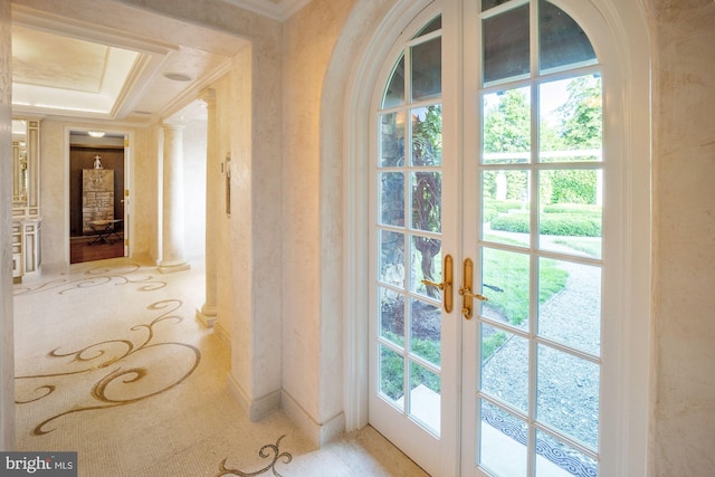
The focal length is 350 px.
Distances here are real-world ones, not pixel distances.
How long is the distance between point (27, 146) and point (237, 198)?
5.73m

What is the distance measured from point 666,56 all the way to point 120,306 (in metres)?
5.11

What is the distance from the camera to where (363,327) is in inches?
83.0

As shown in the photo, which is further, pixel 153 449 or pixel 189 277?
pixel 189 277

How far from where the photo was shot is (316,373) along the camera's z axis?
2047 millimetres

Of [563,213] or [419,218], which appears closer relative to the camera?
[563,213]

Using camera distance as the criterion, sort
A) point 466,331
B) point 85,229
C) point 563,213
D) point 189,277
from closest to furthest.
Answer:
point 563,213
point 466,331
point 189,277
point 85,229

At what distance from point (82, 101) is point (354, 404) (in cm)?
642

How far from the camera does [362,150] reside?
2.01 meters

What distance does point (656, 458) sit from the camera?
93 centimetres

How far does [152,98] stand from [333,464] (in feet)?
16.0

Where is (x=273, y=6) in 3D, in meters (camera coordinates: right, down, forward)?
(-0.50, -1.39, 2.08)

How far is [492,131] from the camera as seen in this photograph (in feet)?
4.78

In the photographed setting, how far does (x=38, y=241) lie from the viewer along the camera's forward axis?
5.52 m

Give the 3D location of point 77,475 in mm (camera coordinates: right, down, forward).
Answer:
(-1425, 1206, 1773)

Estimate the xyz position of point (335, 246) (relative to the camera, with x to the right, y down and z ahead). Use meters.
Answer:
(-0.13, 0.05, 2.05)

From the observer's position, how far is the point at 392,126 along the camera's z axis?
1.88 meters

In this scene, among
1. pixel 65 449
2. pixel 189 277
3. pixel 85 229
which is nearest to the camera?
pixel 65 449

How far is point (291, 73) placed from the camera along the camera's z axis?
213 centimetres

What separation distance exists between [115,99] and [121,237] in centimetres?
647

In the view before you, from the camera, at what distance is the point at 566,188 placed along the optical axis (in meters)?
1.25

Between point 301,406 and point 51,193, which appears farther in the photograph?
point 51,193

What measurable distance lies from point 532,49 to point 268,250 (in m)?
1.74
